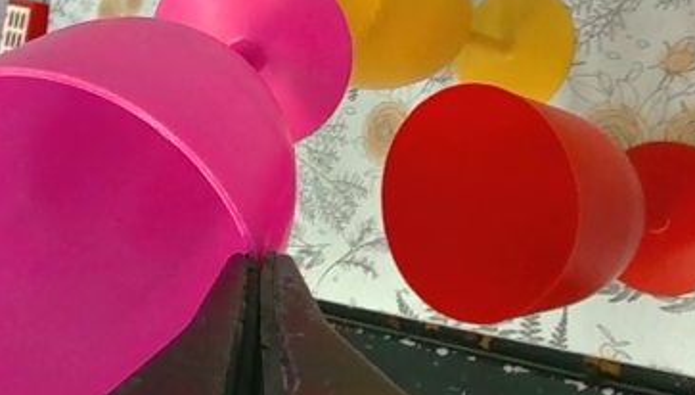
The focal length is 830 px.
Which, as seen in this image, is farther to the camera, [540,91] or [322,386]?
[540,91]

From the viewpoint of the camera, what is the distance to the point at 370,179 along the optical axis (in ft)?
1.78

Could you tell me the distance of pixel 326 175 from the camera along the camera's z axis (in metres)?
0.57

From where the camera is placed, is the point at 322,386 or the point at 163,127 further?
the point at 163,127

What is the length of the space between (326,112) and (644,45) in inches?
8.23

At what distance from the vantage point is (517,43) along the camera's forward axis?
475 millimetres

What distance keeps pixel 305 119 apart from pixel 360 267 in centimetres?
25.7

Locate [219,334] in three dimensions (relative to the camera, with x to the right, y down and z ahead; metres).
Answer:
(-0.016, 0.016, 0.100)

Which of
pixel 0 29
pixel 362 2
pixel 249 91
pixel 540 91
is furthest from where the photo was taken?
pixel 0 29

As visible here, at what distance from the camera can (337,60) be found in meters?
0.29

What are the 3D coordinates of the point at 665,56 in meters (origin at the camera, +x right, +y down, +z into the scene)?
(0.156, -0.071, 0.425)

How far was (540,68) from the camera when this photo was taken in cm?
46.5

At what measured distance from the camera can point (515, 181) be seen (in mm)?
294

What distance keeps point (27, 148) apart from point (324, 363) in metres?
0.12

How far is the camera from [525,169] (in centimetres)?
29.1

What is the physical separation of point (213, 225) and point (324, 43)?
10.7 centimetres

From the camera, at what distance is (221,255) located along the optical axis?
0.664 ft

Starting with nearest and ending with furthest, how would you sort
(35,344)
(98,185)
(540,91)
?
(35,344), (98,185), (540,91)

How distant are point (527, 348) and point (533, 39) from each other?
171mm

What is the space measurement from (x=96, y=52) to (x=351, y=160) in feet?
1.36

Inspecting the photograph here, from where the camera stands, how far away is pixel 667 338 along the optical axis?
0.42 metres

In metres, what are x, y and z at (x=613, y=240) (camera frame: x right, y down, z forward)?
(0.090, 0.014, 0.294)

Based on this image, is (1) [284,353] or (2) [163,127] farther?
(2) [163,127]
